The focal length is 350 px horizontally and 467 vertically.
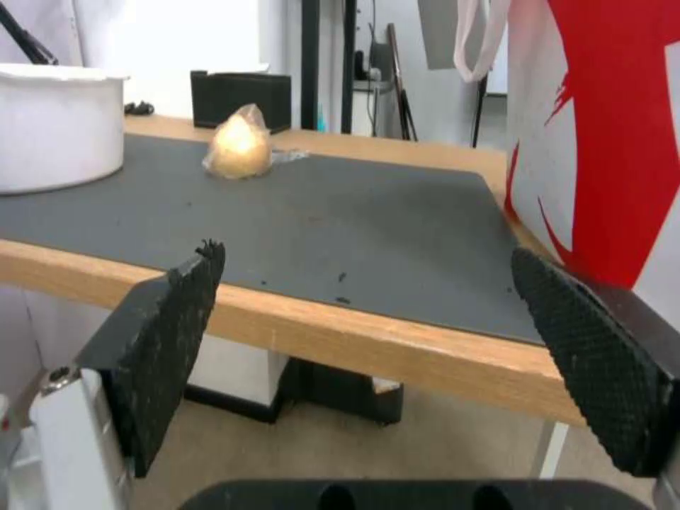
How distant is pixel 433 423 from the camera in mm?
1277

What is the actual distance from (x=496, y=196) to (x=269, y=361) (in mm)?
907

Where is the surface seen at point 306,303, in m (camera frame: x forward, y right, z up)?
(0.245, -0.025, -0.024)

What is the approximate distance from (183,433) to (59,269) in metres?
1.046

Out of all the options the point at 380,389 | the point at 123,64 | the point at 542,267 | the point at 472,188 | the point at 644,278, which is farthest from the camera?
the point at 380,389

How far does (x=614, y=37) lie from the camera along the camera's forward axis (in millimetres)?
176

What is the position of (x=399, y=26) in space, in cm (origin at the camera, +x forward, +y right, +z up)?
(291.9, 49.7, 147.1)

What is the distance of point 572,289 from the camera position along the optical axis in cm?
9.4

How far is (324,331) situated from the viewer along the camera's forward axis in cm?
22.6

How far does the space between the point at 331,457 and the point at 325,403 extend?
173 mm

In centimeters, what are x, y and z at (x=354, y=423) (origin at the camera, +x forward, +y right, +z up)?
(125.3, 4.8, -45.0)

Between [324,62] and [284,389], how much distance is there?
906 millimetres

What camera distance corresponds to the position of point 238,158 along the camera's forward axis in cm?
45.2

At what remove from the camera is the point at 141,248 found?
302mm

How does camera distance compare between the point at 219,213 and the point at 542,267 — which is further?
the point at 219,213

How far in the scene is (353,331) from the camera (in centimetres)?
22.1

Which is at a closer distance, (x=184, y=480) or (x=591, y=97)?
(x=591, y=97)

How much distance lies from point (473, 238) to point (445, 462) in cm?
98.9

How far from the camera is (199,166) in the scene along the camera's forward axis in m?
0.520

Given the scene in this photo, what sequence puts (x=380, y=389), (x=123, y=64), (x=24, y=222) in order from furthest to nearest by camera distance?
(x=380, y=389) → (x=123, y=64) → (x=24, y=222)

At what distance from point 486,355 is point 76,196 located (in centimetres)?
44.5

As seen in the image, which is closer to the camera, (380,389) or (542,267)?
(542,267)

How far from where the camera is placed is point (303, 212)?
38.7cm
